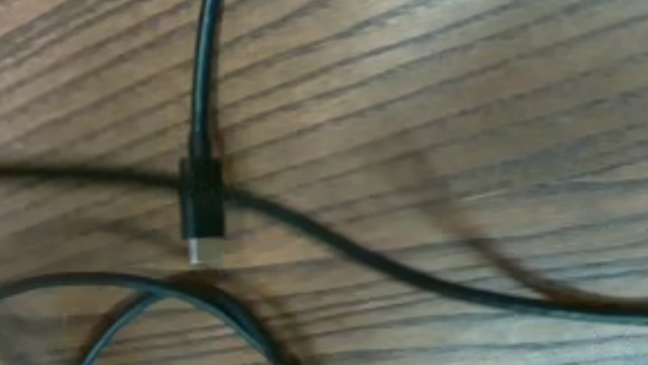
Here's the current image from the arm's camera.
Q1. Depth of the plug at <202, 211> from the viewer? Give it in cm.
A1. About 22.0 centimeters from the camera.

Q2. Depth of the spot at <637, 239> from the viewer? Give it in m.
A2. Its depth is about 0.185 meters.

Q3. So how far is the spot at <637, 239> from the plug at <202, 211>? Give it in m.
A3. About 0.122 meters.

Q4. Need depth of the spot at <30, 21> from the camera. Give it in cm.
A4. 23.6 centimeters.

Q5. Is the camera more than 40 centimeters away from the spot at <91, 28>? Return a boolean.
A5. false

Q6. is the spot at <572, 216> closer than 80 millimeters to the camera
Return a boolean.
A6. false

